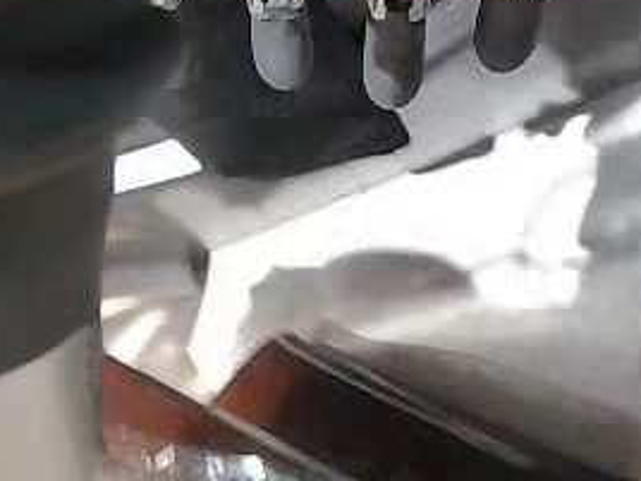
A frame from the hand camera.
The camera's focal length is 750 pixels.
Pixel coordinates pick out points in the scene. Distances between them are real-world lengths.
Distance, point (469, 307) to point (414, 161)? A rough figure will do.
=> About 13 cm
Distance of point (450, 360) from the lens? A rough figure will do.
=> About 63 cm
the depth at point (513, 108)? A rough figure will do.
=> About 55 cm
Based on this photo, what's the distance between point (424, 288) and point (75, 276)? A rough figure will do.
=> About 58 cm
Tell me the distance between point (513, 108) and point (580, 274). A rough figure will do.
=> About 14 cm
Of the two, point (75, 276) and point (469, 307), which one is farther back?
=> Point (469, 307)
